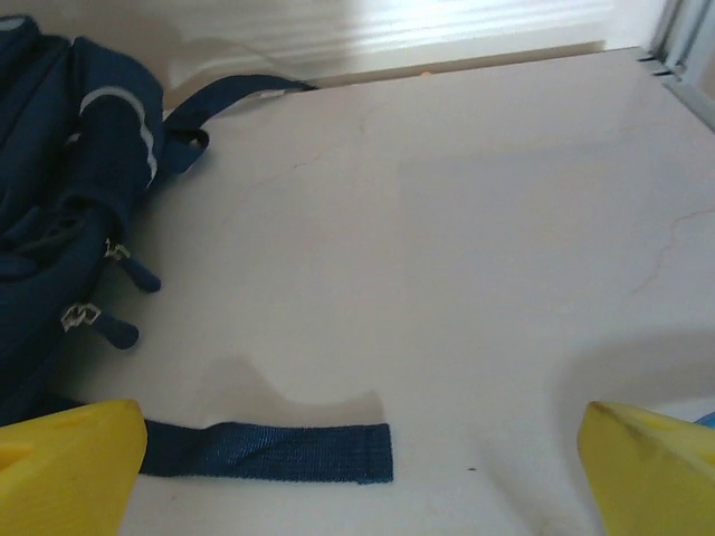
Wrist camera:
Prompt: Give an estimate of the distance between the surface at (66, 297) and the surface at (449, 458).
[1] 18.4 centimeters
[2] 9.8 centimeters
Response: [1] 18.4 centimeters

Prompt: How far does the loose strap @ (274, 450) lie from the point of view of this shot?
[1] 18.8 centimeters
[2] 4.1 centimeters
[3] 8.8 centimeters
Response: [1] 18.8 centimeters

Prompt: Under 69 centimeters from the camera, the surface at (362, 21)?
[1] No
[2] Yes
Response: [2] Yes

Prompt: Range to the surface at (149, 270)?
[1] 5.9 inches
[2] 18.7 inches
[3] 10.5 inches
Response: [3] 10.5 inches

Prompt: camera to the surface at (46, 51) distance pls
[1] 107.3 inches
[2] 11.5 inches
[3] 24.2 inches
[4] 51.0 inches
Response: [2] 11.5 inches

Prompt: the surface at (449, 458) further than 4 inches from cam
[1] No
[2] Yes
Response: [2] Yes

